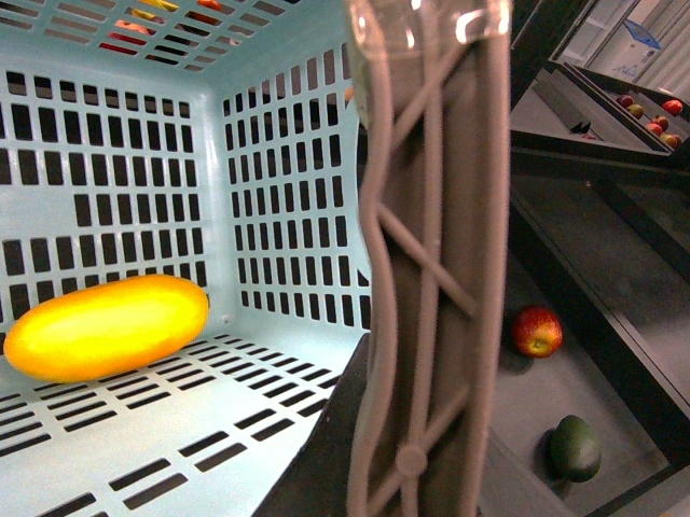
the surface at column 169, row 292 compared to the surface at column 221, row 323, nearer: the surface at column 169, row 292
depth to the surface at column 53, row 441: 0.207 metres
the surface at column 270, row 377 range from camera: 0.267 metres
estimated depth of the surface at column 26, row 379: 0.284 metres
the surface at column 85, row 257 depth (from camera): 0.283 metres
range to the surface at column 66, row 276: 0.274 metres
